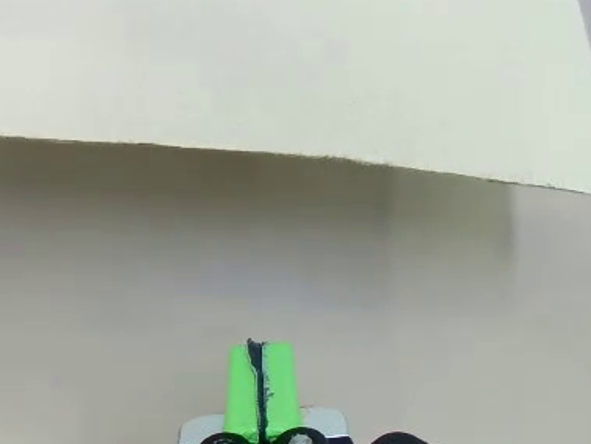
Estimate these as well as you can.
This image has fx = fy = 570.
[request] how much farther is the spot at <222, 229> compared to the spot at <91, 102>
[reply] by 0.112 meters
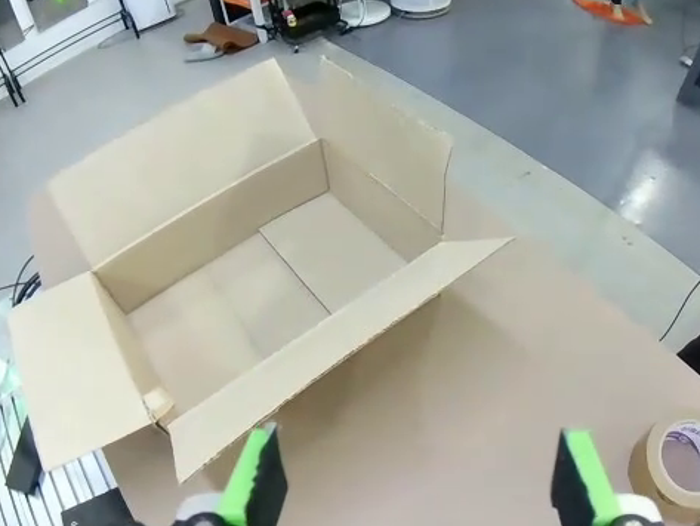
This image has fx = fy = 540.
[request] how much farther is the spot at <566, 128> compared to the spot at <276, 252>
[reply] by 1.515 meters
